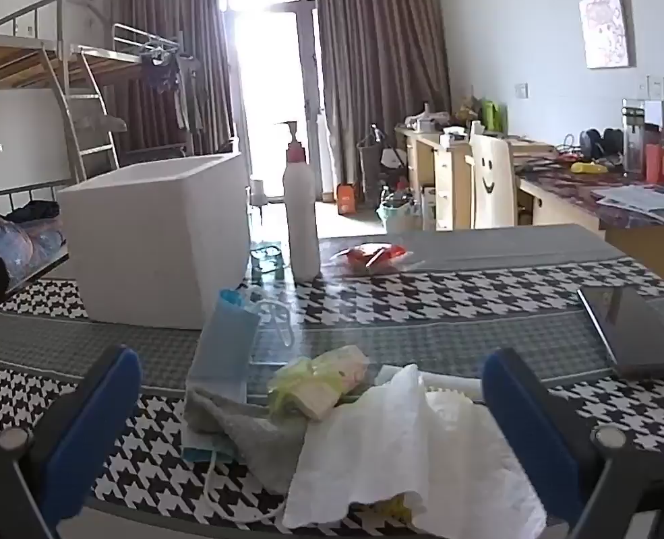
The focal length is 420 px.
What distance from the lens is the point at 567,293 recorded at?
1.402 feet

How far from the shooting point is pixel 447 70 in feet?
11.481

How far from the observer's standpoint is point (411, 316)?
421 millimetres

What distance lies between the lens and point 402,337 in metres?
0.387

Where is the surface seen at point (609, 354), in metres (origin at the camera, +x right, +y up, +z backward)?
(0.242, -0.080, -0.297)

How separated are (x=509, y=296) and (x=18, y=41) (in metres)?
2.118

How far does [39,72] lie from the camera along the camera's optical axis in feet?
6.469

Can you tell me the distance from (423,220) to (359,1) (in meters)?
2.279

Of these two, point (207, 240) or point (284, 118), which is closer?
point (207, 240)

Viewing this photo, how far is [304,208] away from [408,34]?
368.8cm

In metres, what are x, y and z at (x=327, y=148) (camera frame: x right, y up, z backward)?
(-0.041, 1.188, -3.959)

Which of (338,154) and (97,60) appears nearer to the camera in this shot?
(97,60)

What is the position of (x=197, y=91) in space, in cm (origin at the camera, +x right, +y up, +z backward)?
(-128.1, 169.5, -355.0)

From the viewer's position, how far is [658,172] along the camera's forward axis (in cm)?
89.3

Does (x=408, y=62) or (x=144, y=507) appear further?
(x=408, y=62)

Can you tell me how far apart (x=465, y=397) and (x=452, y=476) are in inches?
2.74

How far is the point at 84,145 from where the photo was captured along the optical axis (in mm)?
1966

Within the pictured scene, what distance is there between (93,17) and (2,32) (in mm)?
1548

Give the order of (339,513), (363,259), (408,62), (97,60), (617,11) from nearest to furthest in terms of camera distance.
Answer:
(339,513), (363,259), (617,11), (97,60), (408,62)

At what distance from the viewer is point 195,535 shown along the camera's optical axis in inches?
7.60

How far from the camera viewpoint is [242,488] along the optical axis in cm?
23.0

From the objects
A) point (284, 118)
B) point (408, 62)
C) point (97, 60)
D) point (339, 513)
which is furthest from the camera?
point (284, 118)

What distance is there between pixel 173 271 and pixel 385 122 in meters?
3.659
